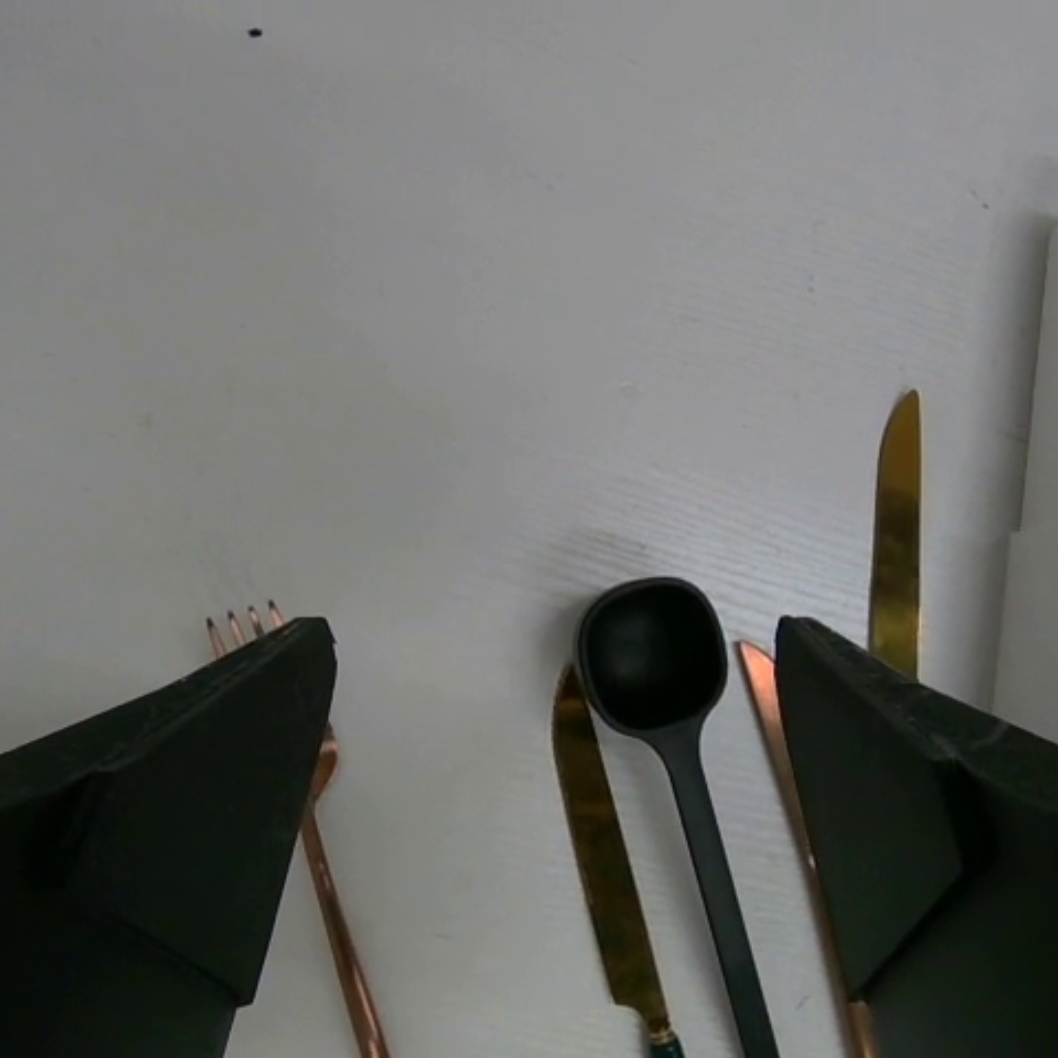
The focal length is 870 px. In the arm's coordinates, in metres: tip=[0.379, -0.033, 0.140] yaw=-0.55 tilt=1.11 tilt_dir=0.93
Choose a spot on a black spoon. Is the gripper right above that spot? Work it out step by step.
Black spoon: at (653, 653)
Spot straight below the gripper: (485, 675)
Gap right in the image ~ 0.050 m
Gap up in the image ~ 0.006 m
Image right, in the arm's axes = (cos(yaw), sin(yaw)) = (cos(-0.55), sin(-0.55)) = (0.853, -0.523)
Image up, in the arm's axes = (-sin(yaw), cos(yaw)) = (0.523, 0.853)
Move = gap right * image right + gap up * image up = 0.050 * (0.853, -0.523) + 0.006 * (0.523, 0.853) = (0.046, -0.021) m
Goal = tip + move = (0.379, -0.033) + (0.046, -0.021) = (0.425, -0.054) m
Length of the move = sqrt(0.046**2 + (-0.021)**2) = 0.051 m
Lined up (within 0.02 m)? 0.051 >= 0.02, so no
